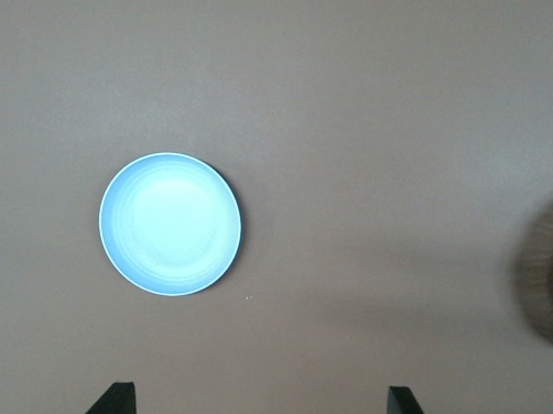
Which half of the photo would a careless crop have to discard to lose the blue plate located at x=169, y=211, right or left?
left
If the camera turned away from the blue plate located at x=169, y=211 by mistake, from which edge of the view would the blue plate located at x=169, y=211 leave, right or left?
left
